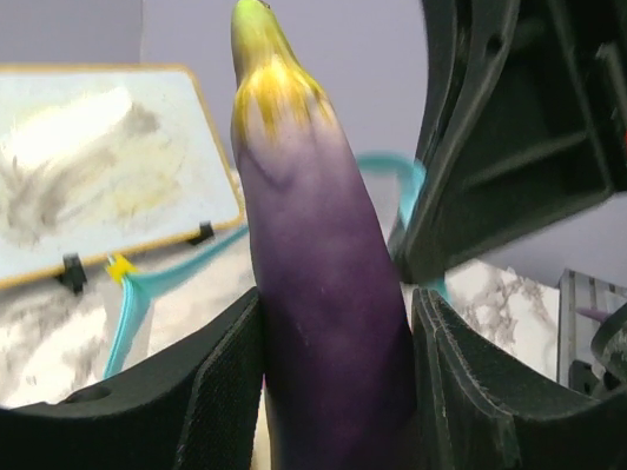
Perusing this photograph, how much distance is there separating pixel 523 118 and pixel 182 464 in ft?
0.496

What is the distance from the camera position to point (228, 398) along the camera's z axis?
0.331 feet

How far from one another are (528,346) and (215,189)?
16.37 inches

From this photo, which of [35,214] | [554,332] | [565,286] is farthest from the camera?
[565,286]

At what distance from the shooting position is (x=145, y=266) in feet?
1.890

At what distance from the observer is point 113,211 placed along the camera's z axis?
55.8cm

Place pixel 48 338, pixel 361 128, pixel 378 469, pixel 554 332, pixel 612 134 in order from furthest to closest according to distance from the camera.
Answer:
pixel 361 128
pixel 554 332
pixel 48 338
pixel 612 134
pixel 378 469

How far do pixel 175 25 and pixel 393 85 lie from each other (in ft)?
1.201

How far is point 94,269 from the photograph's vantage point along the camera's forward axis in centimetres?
55.8

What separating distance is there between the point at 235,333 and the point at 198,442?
2.8 cm

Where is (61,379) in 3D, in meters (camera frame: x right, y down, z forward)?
(-0.202, 0.117, 0.433)

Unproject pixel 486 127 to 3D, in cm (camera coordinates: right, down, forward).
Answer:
(5.8, -3.6, 16.6)

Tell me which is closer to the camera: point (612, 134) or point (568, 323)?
point (612, 134)

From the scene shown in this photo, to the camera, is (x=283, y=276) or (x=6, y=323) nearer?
(x=283, y=276)

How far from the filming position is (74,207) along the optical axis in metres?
0.536

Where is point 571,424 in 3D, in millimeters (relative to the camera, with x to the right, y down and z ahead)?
(22, 16, 40)

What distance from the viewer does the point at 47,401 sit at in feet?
1.356

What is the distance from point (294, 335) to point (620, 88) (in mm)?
133

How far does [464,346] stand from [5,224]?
1.671 feet

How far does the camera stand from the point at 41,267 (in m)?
0.505

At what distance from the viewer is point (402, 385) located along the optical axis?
0.127 m

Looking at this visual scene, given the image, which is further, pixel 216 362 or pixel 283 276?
pixel 283 276

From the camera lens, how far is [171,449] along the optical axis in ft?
0.239
